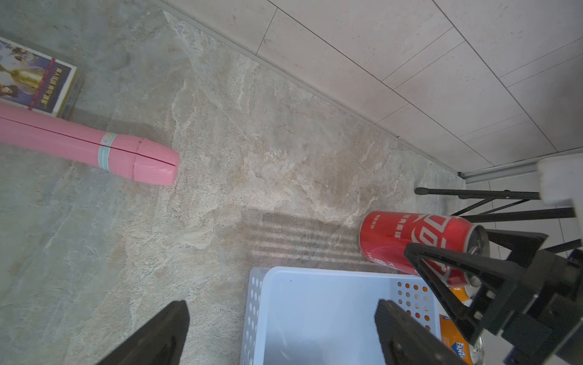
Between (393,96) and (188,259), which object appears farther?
(393,96)

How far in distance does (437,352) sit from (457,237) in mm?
165

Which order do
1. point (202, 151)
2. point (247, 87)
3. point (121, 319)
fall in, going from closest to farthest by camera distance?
1. point (121, 319)
2. point (202, 151)
3. point (247, 87)

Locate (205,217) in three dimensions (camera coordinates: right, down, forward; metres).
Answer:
(-0.102, 0.031, 0.265)

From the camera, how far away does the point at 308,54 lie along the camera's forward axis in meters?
0.35

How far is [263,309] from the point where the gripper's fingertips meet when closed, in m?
0.12

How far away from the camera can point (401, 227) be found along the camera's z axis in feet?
0.76

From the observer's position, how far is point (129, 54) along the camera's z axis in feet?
0.84

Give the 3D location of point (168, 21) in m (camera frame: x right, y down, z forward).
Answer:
(-0.161, -0.223, 0.285)

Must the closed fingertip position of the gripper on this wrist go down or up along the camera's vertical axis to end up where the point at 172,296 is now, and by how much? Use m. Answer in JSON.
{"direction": "down", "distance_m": 0.062}

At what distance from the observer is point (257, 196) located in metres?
0.30

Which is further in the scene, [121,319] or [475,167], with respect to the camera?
[475,167]

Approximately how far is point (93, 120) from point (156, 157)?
9.0cm

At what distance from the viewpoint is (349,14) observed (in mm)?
293

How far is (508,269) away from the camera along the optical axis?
0.14 metres

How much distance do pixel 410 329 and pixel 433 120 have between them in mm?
541

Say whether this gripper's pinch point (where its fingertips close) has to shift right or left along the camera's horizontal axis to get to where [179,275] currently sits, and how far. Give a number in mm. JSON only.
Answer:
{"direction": "left", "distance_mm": 123}

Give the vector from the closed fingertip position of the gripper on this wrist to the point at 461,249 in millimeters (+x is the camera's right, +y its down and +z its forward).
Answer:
(159, -3, 85)

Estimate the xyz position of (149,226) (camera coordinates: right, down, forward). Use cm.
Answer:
(-15.4, 3.8, 23.5)

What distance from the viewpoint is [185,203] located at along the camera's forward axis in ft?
0.84

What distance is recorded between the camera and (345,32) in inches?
12.42

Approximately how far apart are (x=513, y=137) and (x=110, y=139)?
791mm

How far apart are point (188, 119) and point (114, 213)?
0.453 feet

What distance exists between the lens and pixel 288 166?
340mm

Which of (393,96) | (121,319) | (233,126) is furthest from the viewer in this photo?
(393,96)

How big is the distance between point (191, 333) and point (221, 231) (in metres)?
0.11

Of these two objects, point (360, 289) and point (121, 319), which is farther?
point (360, 289)
